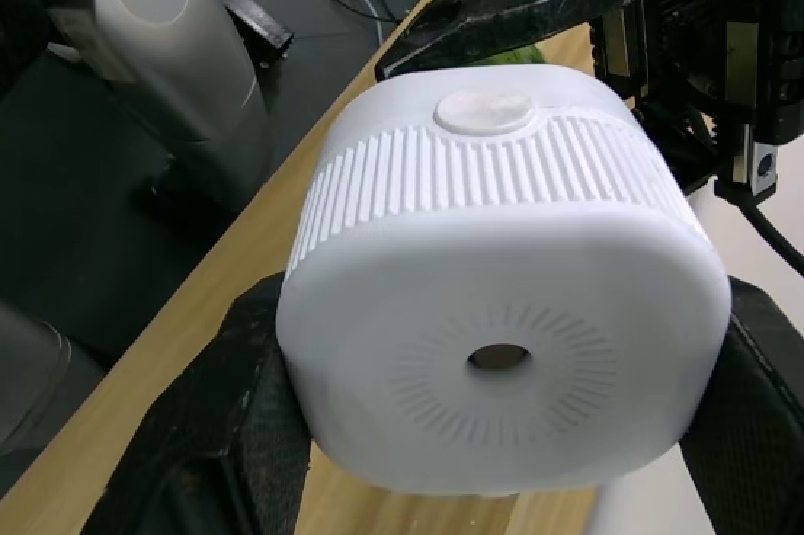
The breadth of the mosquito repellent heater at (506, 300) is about 5 cm.
